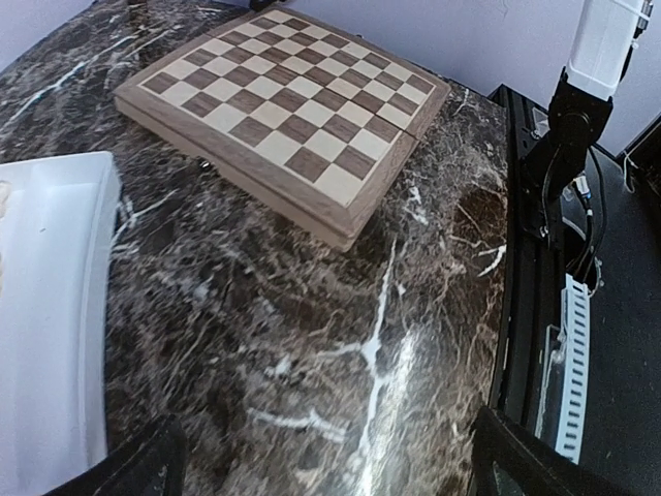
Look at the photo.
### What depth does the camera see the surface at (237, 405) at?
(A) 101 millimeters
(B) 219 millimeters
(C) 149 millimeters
B

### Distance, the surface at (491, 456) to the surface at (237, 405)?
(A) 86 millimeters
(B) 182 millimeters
B

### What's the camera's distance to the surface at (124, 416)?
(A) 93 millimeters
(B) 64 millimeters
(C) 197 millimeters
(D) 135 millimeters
C

